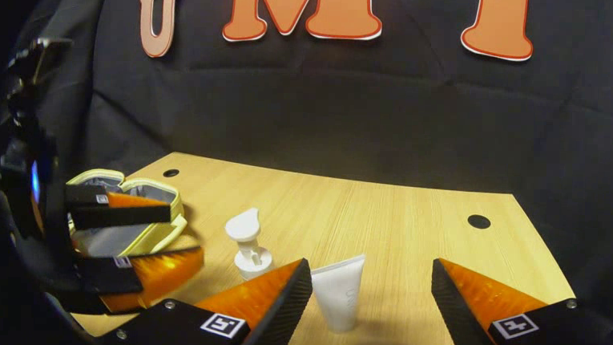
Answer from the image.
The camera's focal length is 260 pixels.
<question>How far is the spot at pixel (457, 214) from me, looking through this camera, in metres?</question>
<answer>0.531</answer>
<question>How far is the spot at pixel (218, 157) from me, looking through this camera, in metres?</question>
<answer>0.801</answer>
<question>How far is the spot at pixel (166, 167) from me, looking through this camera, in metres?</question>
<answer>0.796</answer>
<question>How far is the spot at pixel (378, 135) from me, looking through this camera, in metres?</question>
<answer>0.598</answer>
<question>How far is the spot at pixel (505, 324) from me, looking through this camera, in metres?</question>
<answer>0.055</answer>
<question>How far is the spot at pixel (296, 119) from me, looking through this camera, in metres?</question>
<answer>0.639</answer>
